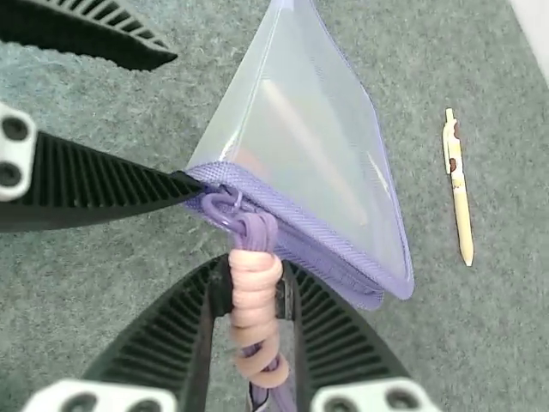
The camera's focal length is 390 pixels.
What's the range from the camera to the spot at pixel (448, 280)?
354 mm
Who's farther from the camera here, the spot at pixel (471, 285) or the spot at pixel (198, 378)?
The spot at pixel (471, 285)
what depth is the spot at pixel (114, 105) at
280 mm
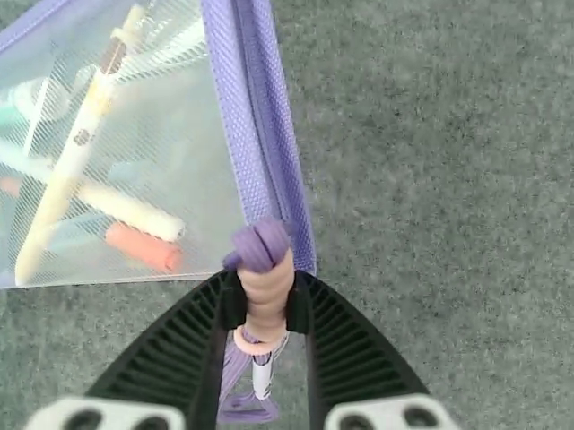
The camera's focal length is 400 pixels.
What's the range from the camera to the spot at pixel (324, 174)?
261 mm
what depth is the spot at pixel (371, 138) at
263 mm
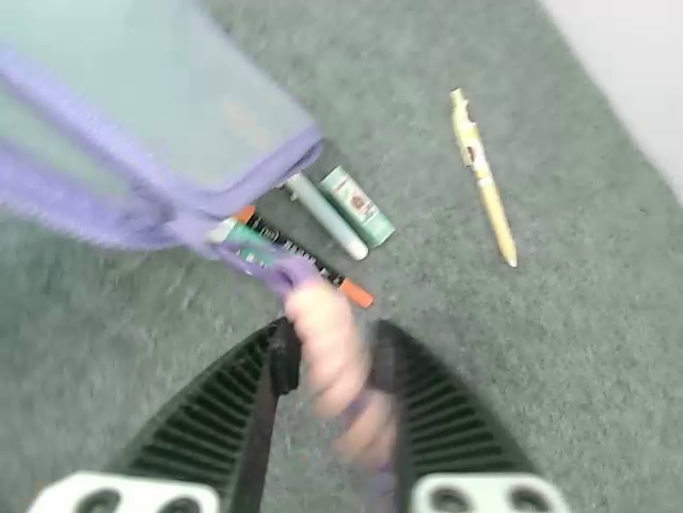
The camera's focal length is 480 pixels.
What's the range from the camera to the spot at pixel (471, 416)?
88 mm
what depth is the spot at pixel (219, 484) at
74 mm
